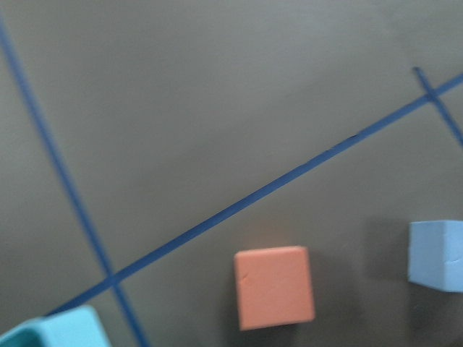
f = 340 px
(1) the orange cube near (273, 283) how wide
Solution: Close to 6.4 cm.
